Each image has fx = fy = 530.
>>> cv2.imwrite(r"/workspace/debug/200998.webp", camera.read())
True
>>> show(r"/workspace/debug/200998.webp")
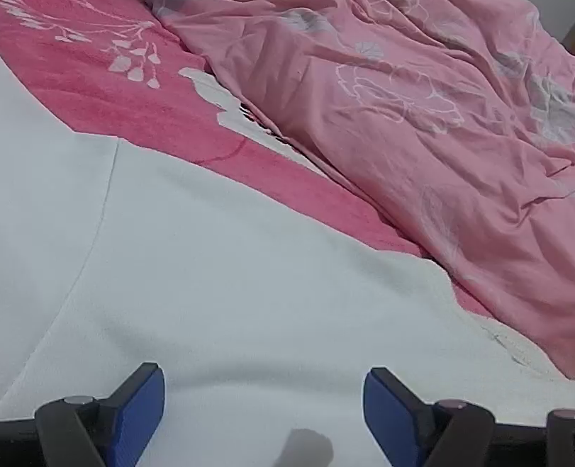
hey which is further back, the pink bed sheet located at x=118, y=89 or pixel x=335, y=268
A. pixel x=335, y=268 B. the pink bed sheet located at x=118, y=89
B. the pink bed sheet located at x=118, y=89
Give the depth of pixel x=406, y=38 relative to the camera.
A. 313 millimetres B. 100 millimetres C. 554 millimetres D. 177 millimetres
C. 554 millimetres
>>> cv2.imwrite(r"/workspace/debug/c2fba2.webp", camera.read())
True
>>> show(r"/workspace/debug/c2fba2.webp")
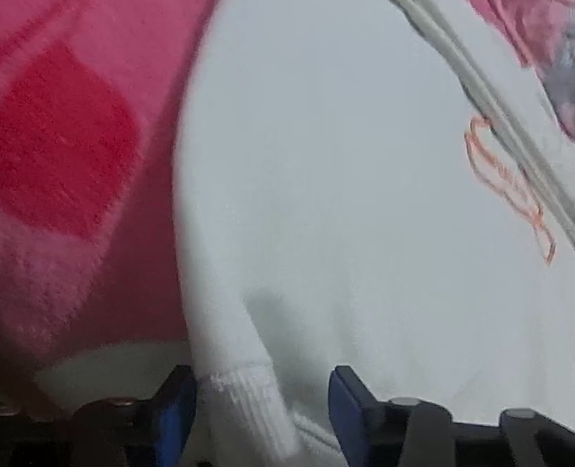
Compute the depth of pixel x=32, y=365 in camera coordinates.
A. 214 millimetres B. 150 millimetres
B. 150 millimetres
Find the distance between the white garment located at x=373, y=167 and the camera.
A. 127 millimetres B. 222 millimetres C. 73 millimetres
B. 222 millimetres
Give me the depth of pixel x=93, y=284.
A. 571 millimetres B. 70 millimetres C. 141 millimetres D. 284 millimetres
C. 141 millimetres
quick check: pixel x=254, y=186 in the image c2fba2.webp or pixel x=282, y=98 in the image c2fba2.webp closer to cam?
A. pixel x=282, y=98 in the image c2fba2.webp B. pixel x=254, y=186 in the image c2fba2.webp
B. pixel x=254, y=186 in the image c2fba2.webp
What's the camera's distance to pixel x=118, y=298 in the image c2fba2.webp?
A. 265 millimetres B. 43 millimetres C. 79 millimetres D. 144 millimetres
D. 144 millimetres
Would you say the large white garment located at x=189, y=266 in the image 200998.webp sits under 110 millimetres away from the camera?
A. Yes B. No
B. No
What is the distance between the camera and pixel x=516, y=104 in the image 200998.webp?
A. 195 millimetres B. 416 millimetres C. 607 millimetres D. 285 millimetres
C. 607 millimetres
